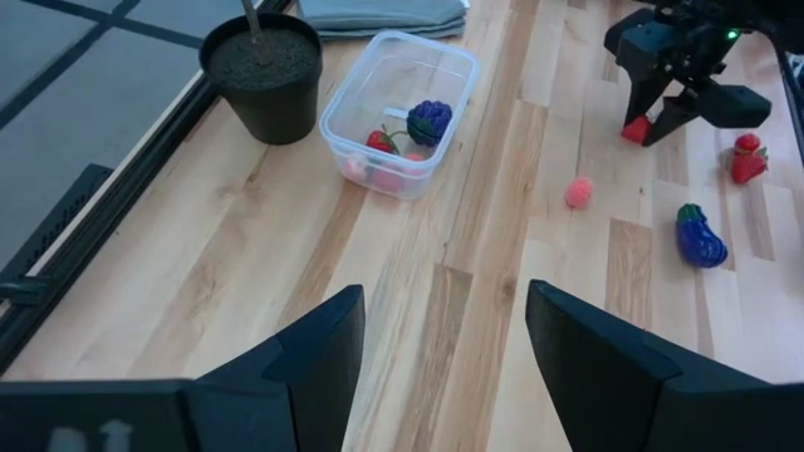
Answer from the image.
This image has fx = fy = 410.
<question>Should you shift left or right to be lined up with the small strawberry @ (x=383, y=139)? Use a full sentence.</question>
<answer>To grasp the small strawberry @ (x=383, y=139), the jaws have to slide left.</answer>
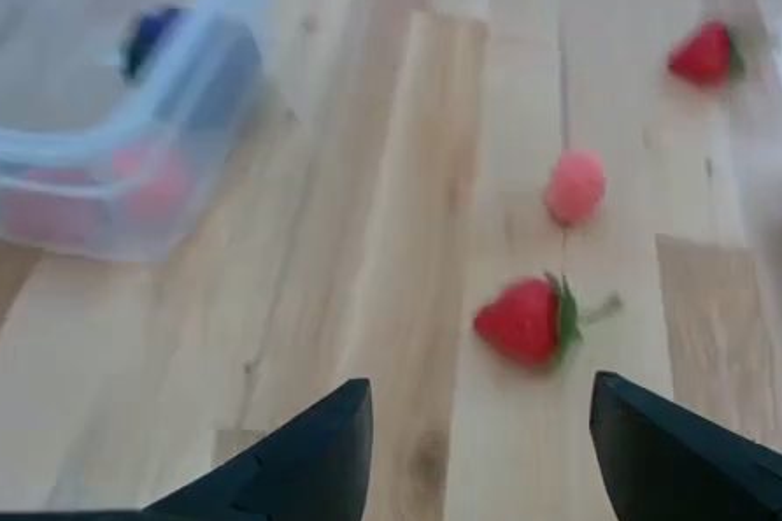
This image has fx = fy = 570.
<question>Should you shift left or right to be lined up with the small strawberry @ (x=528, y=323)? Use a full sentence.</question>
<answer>To grasp the small strawberry @ (x=528, y=323), the jaws have to slide right.</answer>
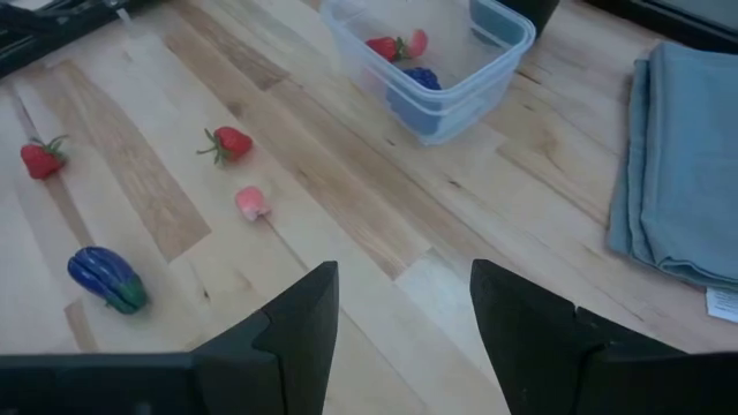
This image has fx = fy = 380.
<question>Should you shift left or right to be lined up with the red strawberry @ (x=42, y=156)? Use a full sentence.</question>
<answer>To grasp the red strawberry @ (x=42, y=156), the jaws have to slide left.</answer>
